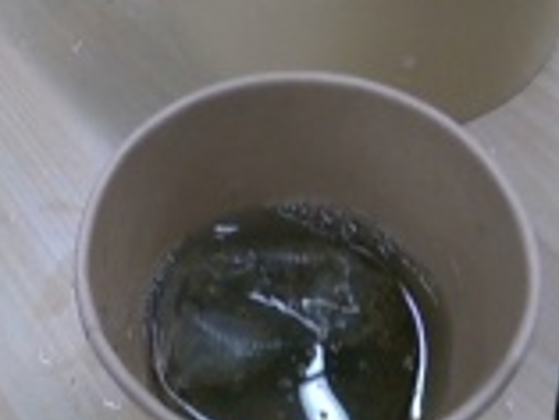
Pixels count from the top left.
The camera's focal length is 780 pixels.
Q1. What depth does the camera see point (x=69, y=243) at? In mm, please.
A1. 221 millimeters

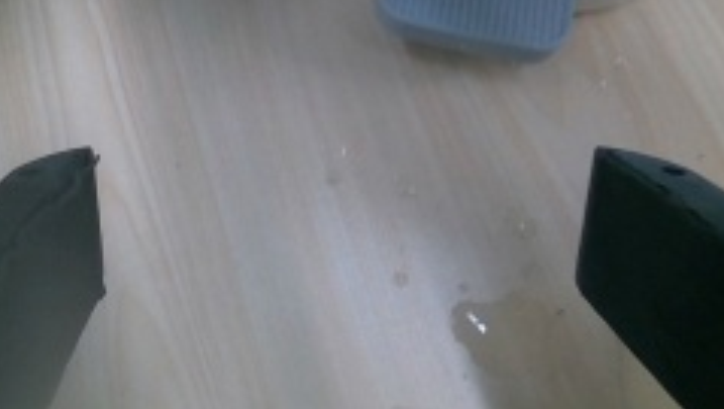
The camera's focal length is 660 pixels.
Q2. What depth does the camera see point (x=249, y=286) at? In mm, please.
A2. 225 millimeters

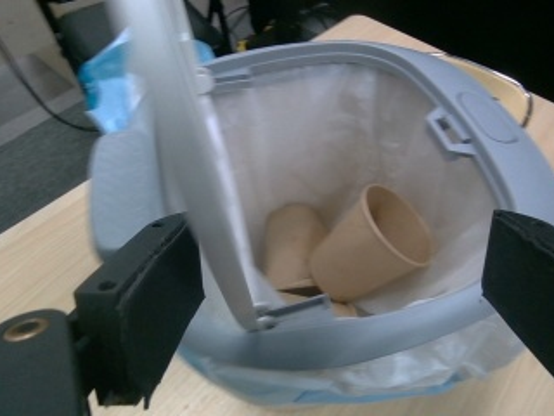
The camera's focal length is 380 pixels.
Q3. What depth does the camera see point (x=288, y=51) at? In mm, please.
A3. 261 millimeters

